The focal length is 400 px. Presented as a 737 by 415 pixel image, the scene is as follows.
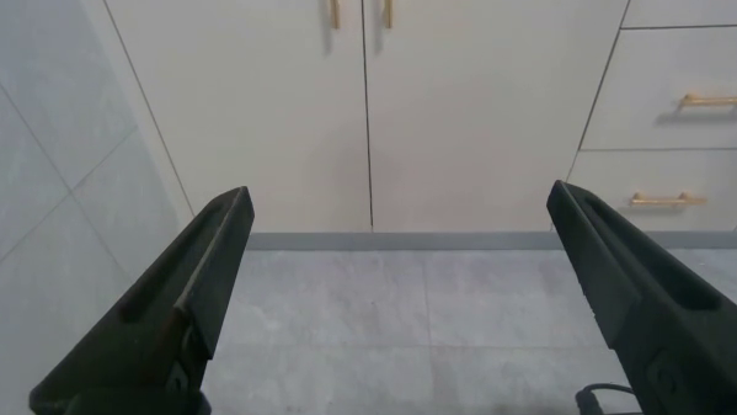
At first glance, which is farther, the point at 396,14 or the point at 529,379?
the point at 529,379

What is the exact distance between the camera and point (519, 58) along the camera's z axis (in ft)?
2.263

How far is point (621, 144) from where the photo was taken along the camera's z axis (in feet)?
2.646

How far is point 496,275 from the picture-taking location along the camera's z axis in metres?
0.990

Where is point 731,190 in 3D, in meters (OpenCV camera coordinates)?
(0.832, -0.040, 0.892)

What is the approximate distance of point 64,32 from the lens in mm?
598

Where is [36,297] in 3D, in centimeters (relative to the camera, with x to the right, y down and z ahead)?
(-45.1, 12.2, 53.6)

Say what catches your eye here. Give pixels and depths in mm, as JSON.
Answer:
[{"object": "grey floor tiles", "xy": [386, 322], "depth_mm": 894}]

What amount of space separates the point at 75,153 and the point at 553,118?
82.4 centimetres

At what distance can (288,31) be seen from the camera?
2.189ft

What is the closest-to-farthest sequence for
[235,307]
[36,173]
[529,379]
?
[36,173] → [529,379] → [235,307]

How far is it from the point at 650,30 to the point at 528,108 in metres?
0.223

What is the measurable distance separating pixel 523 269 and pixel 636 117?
0.428 meters

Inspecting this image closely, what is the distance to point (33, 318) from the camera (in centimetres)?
52.9

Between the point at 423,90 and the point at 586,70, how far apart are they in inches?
11.33

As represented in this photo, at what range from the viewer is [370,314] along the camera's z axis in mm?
910

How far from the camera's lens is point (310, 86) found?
0.730 metres

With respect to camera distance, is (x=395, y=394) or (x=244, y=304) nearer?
(x=395, y=394)
